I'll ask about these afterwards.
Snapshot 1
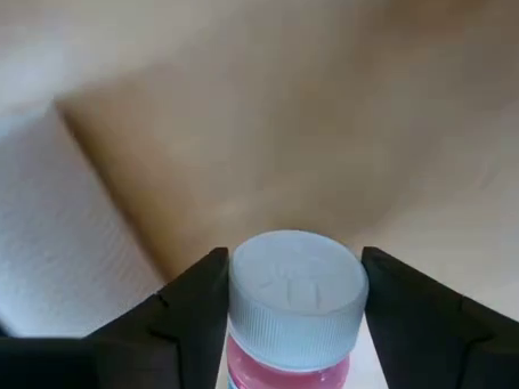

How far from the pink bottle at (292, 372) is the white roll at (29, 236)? 8cm
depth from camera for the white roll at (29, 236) 10cm
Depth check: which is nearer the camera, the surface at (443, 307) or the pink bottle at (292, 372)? the surface at (443, 307)
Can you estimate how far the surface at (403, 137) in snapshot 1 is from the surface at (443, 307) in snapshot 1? 4cm
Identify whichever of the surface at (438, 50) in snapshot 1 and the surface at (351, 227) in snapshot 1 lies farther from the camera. the surface at (351, 227) in snapshot 1
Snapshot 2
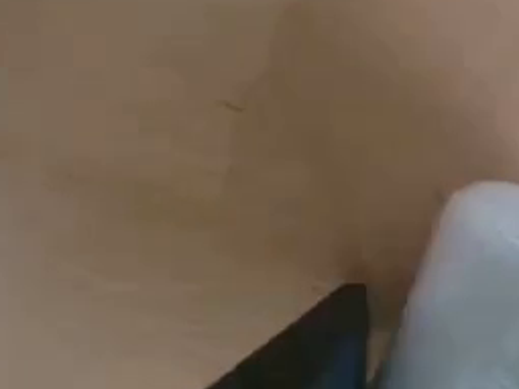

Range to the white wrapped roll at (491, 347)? 8cm
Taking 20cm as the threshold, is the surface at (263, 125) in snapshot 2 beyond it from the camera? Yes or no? no
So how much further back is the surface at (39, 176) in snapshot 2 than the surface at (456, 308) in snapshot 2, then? 2cm
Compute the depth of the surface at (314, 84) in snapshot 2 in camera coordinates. 9cm
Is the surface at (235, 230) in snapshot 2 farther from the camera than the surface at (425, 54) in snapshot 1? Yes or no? yes
